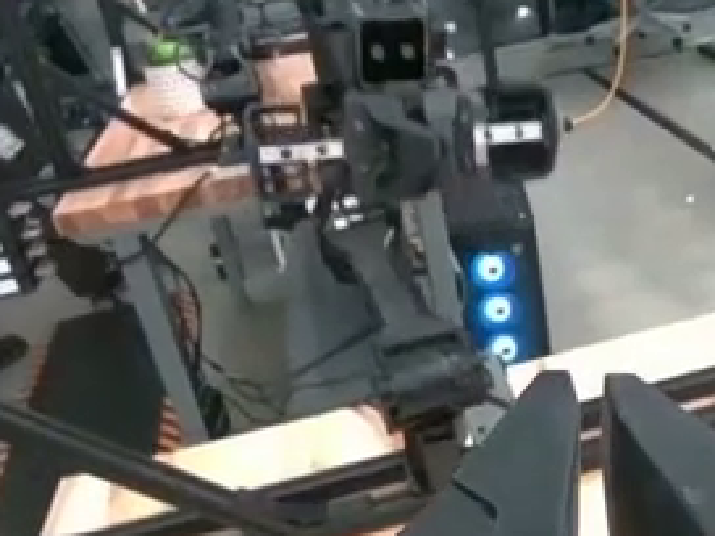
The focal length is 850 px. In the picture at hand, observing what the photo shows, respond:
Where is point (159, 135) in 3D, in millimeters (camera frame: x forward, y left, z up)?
(1829, 386, 269)

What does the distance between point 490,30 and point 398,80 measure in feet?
14.051

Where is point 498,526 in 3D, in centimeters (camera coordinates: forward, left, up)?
(6.6, -1.1, -2.0)

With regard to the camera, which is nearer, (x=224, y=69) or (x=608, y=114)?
(x=224, y=69)

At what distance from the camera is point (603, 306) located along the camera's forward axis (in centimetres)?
256.7

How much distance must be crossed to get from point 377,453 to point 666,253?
2233mm

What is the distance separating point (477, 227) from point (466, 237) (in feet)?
0.121

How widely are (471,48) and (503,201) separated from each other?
2682 millimetres

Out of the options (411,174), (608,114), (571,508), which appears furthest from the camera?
(608,114)

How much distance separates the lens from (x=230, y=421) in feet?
6.738

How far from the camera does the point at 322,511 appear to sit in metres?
0.733

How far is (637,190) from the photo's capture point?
3.277 metres

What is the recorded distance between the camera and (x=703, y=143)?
11.795 ft

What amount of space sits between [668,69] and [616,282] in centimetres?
246.5

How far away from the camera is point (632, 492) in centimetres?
8.5

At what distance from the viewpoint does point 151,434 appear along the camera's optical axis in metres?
1.912

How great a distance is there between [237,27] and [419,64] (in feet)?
5.396

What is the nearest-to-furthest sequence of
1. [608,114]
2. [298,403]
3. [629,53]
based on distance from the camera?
[298,403]
[608,114]
[629,53]

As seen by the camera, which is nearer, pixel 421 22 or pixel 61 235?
pixel 421 22

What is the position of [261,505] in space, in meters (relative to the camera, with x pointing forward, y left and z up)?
(0.716, 0.073, -0.191)

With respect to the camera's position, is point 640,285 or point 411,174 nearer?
point 411,174

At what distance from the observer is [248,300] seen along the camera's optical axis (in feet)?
9.186

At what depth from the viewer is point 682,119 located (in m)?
3.881
